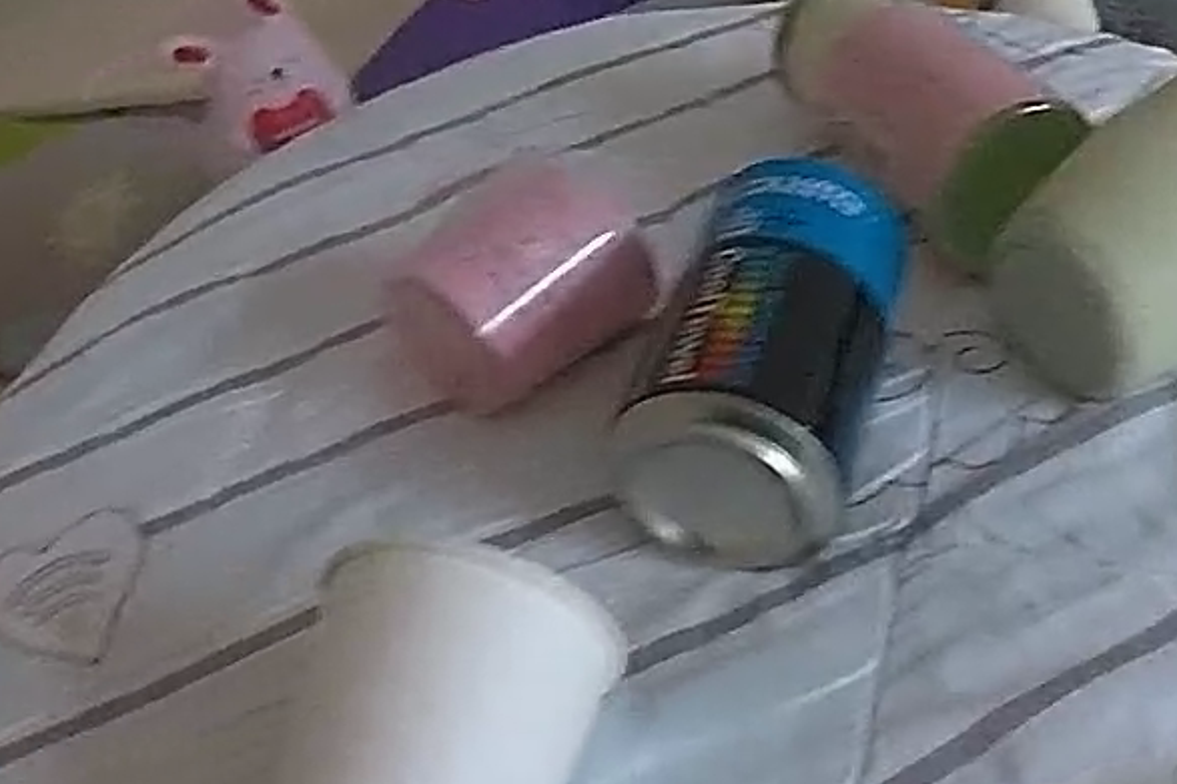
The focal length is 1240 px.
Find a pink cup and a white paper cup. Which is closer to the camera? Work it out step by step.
Pink cup: at (540, 267), depth ≈ 37.4 cm
White paper cup: at (462, 674), depth ≈ 25.2 cm
Depths: 25.2 < 37.4
Closer: white paper cup
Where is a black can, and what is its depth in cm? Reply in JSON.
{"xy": [740, 420], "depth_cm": 28.9}
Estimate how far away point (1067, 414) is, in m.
0.326
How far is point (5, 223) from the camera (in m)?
1.320
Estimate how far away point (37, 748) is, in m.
0.343
